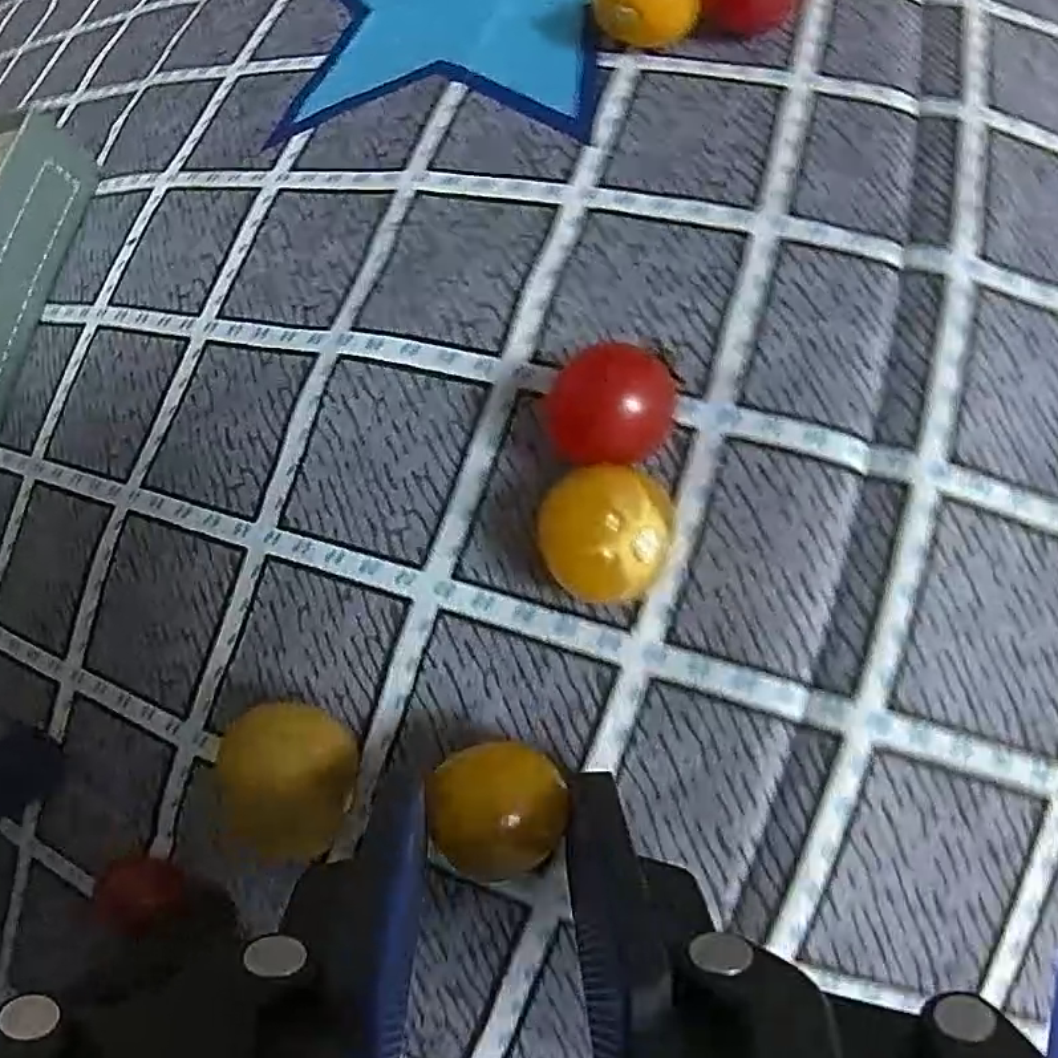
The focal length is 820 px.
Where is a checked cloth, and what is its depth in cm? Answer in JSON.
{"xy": [1042, 485], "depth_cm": 11.8}
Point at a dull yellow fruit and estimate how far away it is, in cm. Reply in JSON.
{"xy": [284, 777], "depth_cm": 13.0}
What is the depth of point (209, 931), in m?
0.143
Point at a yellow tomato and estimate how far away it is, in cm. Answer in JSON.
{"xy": [497, 809], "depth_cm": 11.8}
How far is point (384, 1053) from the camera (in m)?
0.071
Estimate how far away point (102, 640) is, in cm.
16.9
